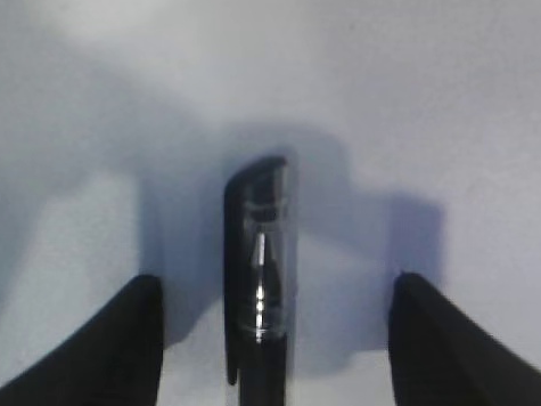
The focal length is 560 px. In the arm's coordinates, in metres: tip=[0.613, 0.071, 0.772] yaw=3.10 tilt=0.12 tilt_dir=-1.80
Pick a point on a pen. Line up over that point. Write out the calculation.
Pen: pixel (256, 196)
Where the gripper would land: (275, 315)
Offset right in the picture ~ -0.004 m
Offset up in the picture ~ 0.030 m
Picture right, in the arm's axes = (cos(yaw), sin(yaw)) = (cos(3.10), sin(3.10)) = (-0.999, 0.042)
Picture up, in the arm's axes = (-sin(yaw), cos(yaw)) = (-0.042, -0.999)
Move = offset right * picture right + offset up * picture up = -0.004 * (-0.999, 0.042) + 0.030 * (-0.042, -0.999) = (0.003, -0.030) m
Target = tip + move = (0.613, 0.071) + (0.003, -0.030) = (0.616, 0.041) m
Distance to move = sqrt(0.003**2 + (-0.030)**2) = 0.030 m
Lined up already (within 0.02 m)? 0.030 >= 0.02, so no
